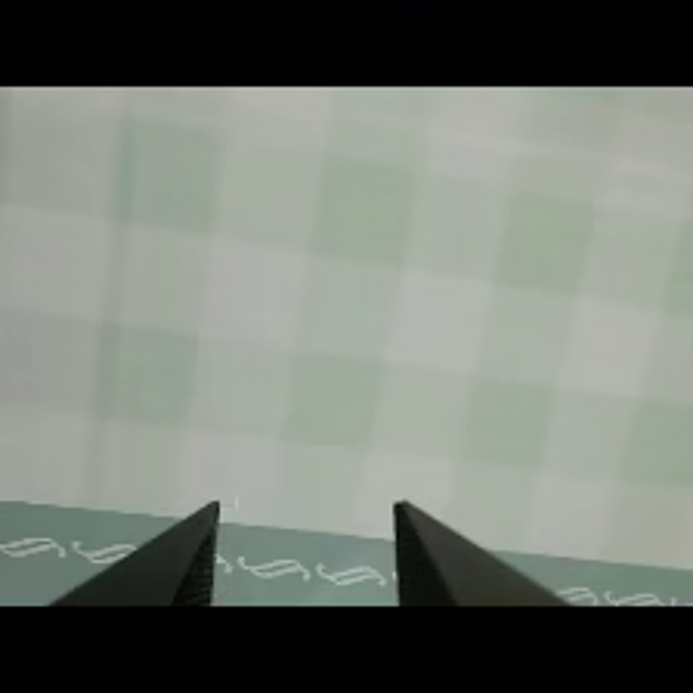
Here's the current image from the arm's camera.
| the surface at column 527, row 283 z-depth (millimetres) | 320 |
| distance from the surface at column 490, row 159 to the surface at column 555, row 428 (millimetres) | 128 |
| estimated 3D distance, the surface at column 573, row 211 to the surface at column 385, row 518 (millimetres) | 163 |
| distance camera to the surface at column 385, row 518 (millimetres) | 333 |
